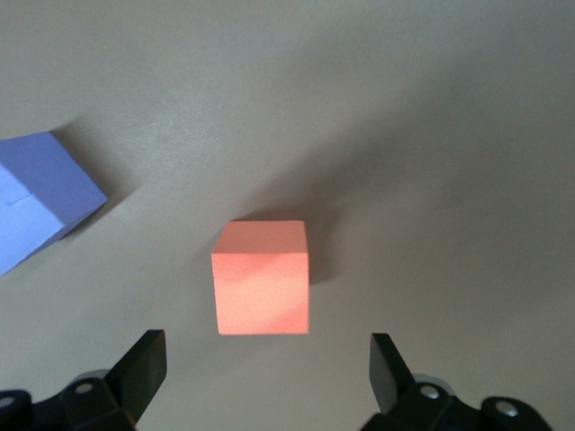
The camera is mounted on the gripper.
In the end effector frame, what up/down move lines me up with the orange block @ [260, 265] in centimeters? up 3.0 cm
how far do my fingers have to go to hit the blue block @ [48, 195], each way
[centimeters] left 13.6 cm, then up 7.3 cm, then forward 5.2 cm
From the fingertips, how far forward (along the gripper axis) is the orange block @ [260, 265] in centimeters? 4.9 cm
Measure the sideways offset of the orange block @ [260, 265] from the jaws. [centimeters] left 0.7 cm
